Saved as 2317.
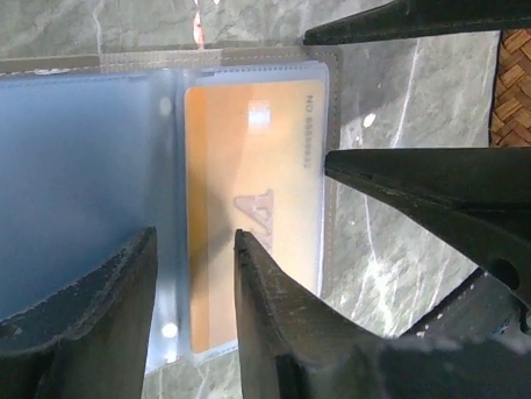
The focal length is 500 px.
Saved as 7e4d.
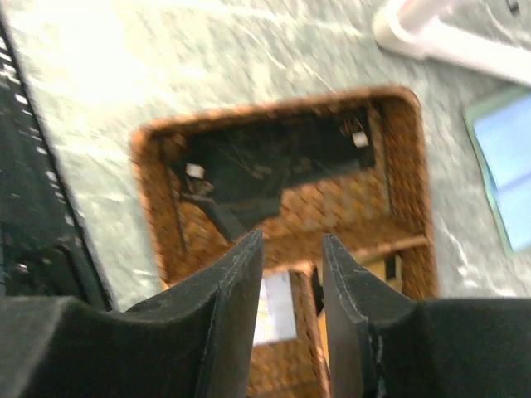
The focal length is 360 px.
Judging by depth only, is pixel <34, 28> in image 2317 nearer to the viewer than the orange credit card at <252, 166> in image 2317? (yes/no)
yes
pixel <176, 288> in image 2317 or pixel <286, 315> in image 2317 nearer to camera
pixel <286, 315> in image 2317
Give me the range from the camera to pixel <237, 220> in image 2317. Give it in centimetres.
16.5
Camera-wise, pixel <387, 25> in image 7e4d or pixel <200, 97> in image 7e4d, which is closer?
pixel <387, 25> in image 7e4d
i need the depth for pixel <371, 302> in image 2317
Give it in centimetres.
26.2
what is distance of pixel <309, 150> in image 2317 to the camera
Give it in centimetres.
18.0
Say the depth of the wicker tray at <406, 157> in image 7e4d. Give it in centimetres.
26.2
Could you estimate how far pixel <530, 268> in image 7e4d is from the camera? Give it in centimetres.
33.8
